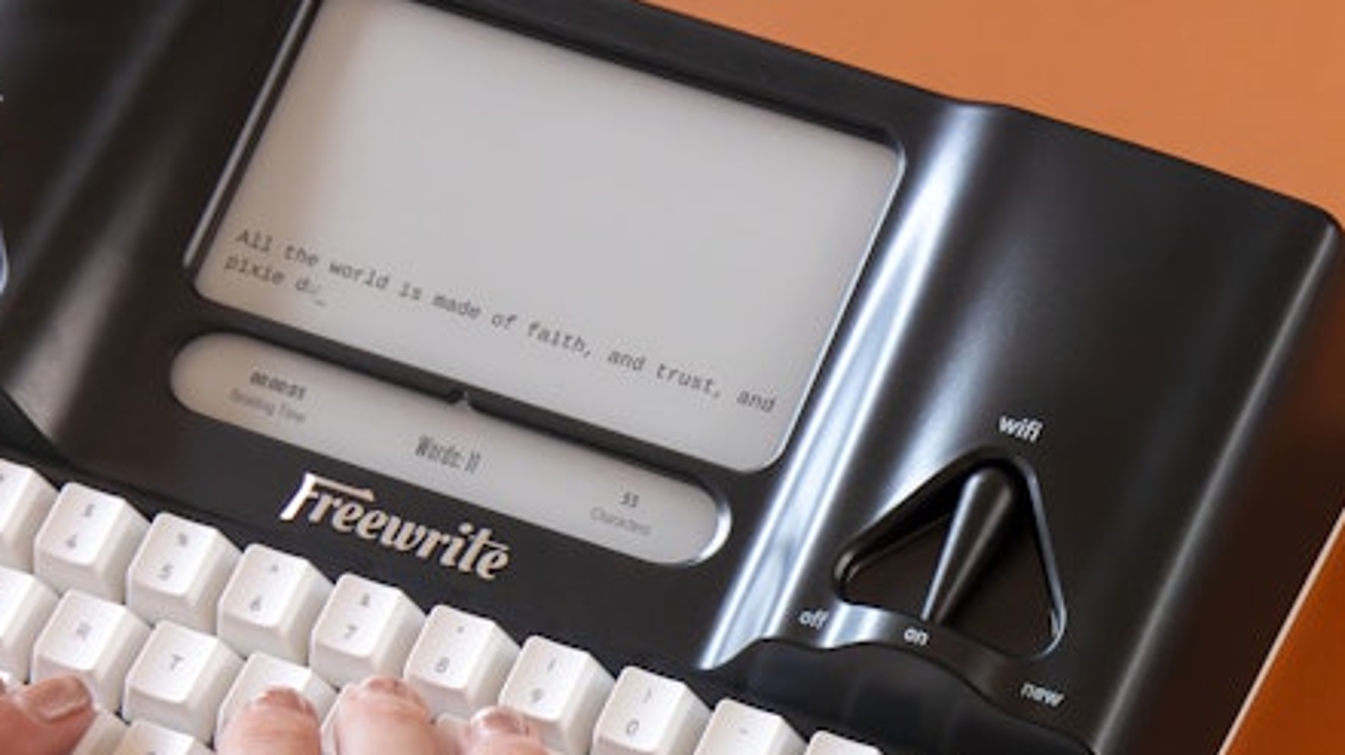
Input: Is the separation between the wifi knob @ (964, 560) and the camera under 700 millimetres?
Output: nope
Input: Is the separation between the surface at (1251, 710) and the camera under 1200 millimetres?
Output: yep
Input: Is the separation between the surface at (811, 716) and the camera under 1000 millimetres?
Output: yep
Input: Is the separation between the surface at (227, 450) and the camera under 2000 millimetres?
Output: yep
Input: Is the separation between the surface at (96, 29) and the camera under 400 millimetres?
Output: nope
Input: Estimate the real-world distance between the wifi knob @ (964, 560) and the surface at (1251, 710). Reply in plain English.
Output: The actual distance between the wifi knob @ (964, 560) and the surface at (1251, 710) is close to 8.0 centimetres.
